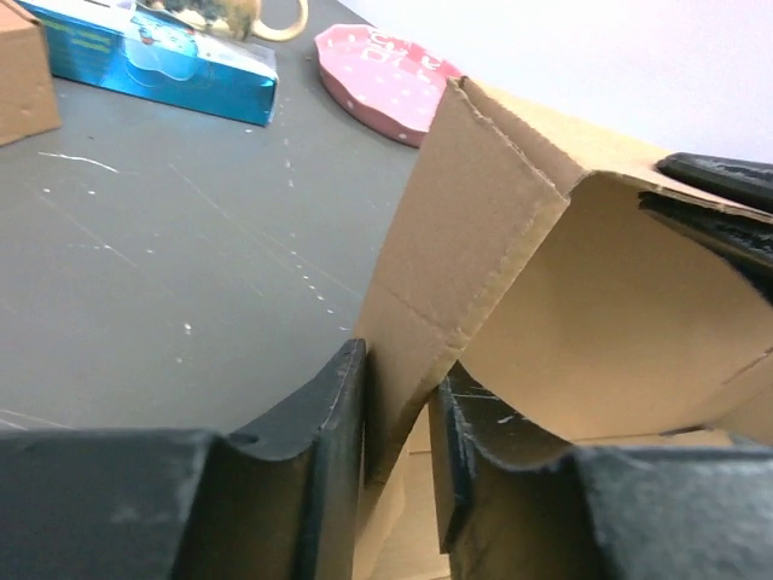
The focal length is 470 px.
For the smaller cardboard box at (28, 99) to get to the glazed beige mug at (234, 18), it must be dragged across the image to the right.
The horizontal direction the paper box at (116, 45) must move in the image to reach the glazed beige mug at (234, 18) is right.
